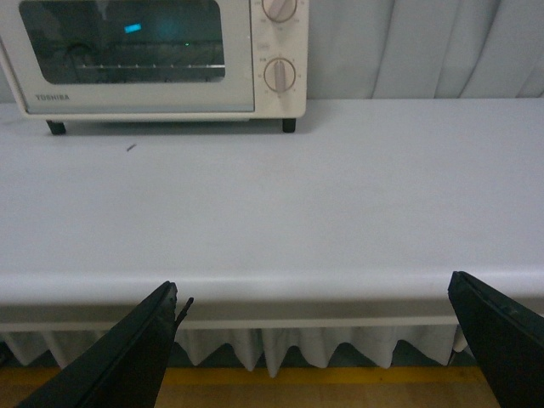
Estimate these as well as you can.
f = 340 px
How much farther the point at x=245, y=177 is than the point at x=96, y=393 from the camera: 296 mm.
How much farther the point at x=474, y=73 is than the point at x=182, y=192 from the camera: 237 mm.
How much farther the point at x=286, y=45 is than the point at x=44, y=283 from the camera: 150 mm.
